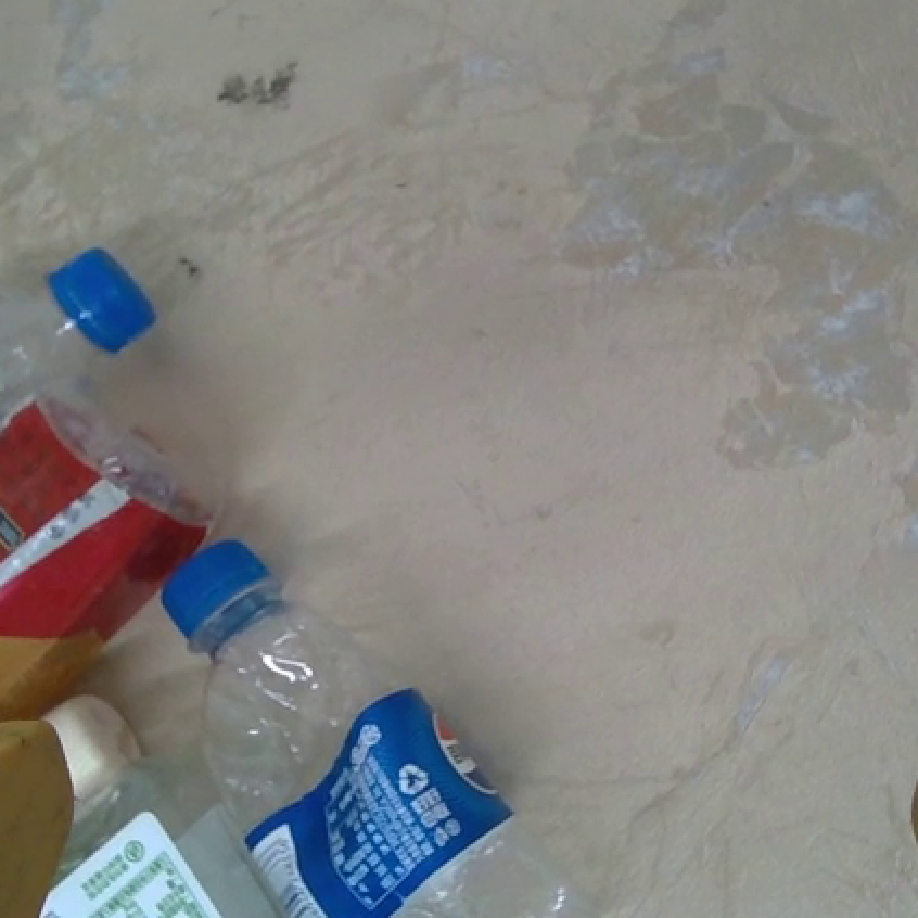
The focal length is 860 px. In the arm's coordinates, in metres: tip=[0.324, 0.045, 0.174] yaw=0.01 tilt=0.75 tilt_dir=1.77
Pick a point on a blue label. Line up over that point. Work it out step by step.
Blue label: pixel (400, 804)
Spot straight below the gripper: (588, 718)
Error right in the picture ≈ -0.041 m
Error up in the picture ≈ -0.019 m
Picture right, in the arm's axes = (cos(yaw), sin(yaw)) = (cos(0.01), sin(0.01)) = (1.000, 0.010)
Picture up, in the arm's axes = (-sin(yaw), cos(yaw)) = (-0.010, 1.000)
Move = error right · picture right + error up · picture up = -0.041 · (1.000, 0.010) + (-0.019) · (-0.010, 1.000) = (-0.041, -0.019) m
Goal = tip + move = (0.324, 0.045) + (-0.041, -0.019) = (0.283, 0.026) m
Distance to move = √((-0.041)² + (-0.019)²) = 0.045 m
Lined up to begin with (within 0.02 m)? 0.045 ≥ 0.02, so no
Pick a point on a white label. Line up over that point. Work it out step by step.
White label: pixel (131, 916)
Spot straight below the gripper: (588, 718)
Error right in the picture ≈ -0.113 m
Error up in the picture ≈ -0.048 m
Picture right, in the arm's axes = (cos(yaw), sin(yaw)) = (cos(0.01), sin(0.01)) = (1.000, 0.010)
Picture up, in the arm's axes = (-sin(yaw), cos(yaw)) = (-0.010, 1.000)
Move = error right · picture right + error up · picture up = -0.113 · (1.000, 0.010) + (-0.048) · (-0.010, 1.000) = (-0.113, -0.049) m
Goal = tip + move = (0.324, 0.045) + (-0.113, -0.049) = (0.211, -0.004) m
Distance to move = √((-0.113)² + (-0.049)²) = 0.123 m
Lined up to begin with (within 0.02 m)? 0.123 ≥ 0.02, so no
